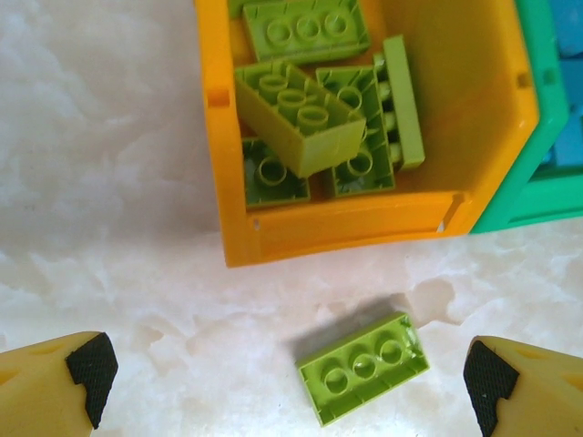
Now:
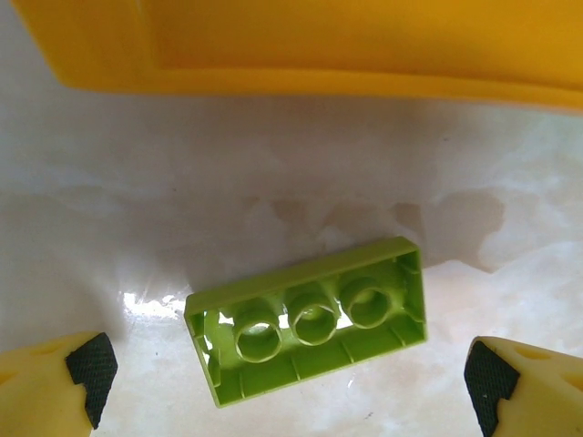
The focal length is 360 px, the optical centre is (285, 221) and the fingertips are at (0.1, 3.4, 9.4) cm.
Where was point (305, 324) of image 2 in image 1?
[359, 369]
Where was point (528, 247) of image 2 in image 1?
[476, 305]
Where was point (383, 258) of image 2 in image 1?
[393, 322]
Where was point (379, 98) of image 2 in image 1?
[368, 245]
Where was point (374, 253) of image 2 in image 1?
[388, 320]
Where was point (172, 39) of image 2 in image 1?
[271, 240]
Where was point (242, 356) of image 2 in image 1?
[330, 392]
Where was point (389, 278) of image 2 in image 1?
[399, 335]
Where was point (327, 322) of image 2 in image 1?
[371, 366]
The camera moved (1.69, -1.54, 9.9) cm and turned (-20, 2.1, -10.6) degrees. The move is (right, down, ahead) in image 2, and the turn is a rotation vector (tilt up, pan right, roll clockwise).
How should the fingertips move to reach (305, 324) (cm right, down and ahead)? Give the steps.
In image 1: (359, 369)
Lens distortion: small
With the camera's turn undone = (359, 369) rotated by (20, -2.1, 10.6) degrees = (325, 245)
Parallax in y = 245 - 324 = -79 px
Pixels from centre = 245 - 221 = 24 px
Depth = (focal length · move down - pixels from centre · move ahead) / parallax = (360 · (-1.54) - 24 · 9.9) / (-79) = (-554.4 - 237.6) / (-79) = -792 / (-79) = 10.0 cm
Right of the camera = (x - centre x) · depth / focal length = (305 - 285) · 10.0 / 360 = 0.6 cm
Down from the camera = (y - centre y) · depth / focal length = (324 - 221) · 10.0 / 360 = 2.9 cm
Offset = (right, down, depth) - fingertips = (0.6, 2.9, 10.0) - (0.1, 3.4, 9.4) = (0.5, -0.5, 0.6) cm
If I closed now, would that point be between the fingertips? maybe
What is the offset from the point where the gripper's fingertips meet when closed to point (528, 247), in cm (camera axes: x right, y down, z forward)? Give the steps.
In image 1: (476, 305)
Lens distortion: small
With the camera's turn undone = (476, 305) rotated by (20, -2.1, 10.6) degrees = (447, 209)
Parallax in x = 447 - 528 = -81 px
Pixels from centre = 447 - 285 = 162 px
Depth = (focal length · move right - pixels from centre · move ahead) / parallax = (360 · 1.69 - 162 · 9.9) / (-81) = (608.4 - 1603.8) / (-81) = -995.4 / (-81) = 12.3 cm
Right of the camera ≈ 8.5 cm
Down from the camera ≈ 0.9 cm
Offset = (right, down, depth) - fingertips = (8.5, 0.9, 12.3) - (0.1, 3.4, 9.4) = (8.4, -2.5, 2.9) cm
If I closed now, would that point be between the fingertips? no
